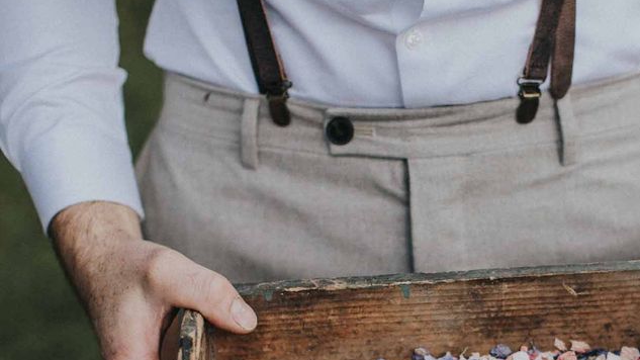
Measured end to end, the belt loop @ (249,133) is approximately 6 cm.
The depth of the metal suspender buckle @ (279,103) is 121 cm.
The breadth of the shirt cuff @ (78,171) is about 9 cm.
The camera depth at the shirt cuff @ (78,171) is 125 cm.
